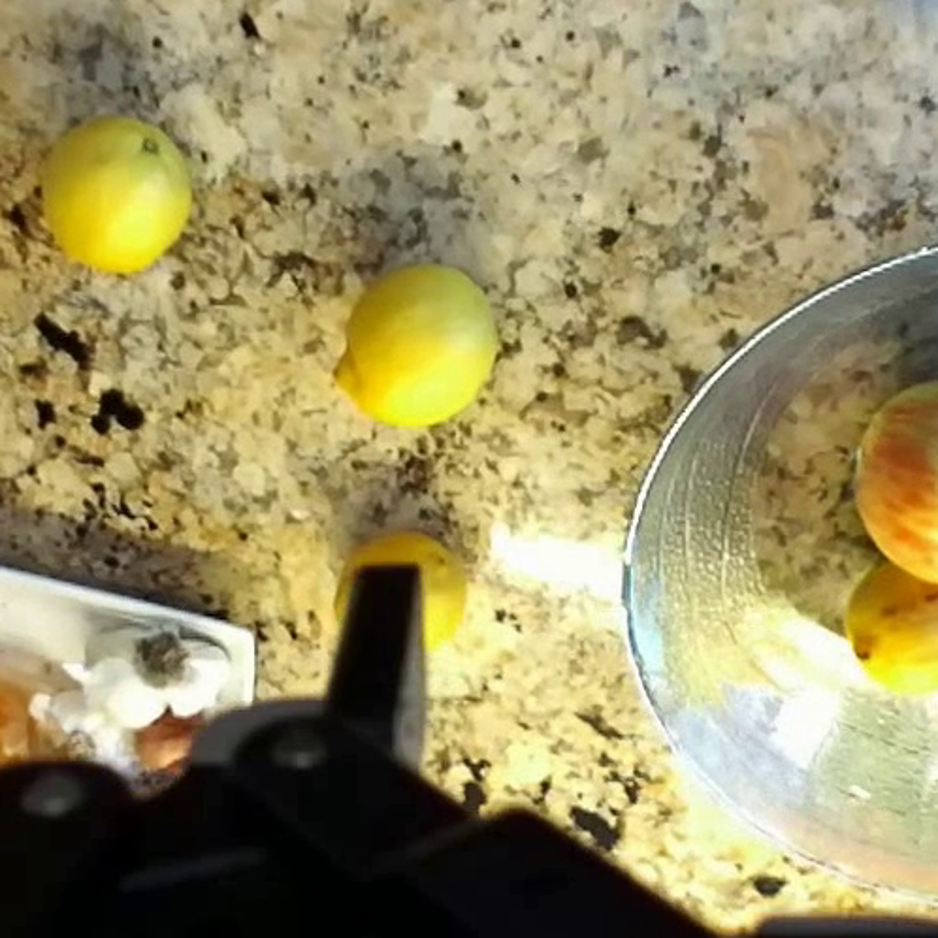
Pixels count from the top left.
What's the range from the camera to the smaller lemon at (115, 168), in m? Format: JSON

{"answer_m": 0.546}

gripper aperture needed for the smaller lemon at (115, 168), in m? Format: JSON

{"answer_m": 0.058}

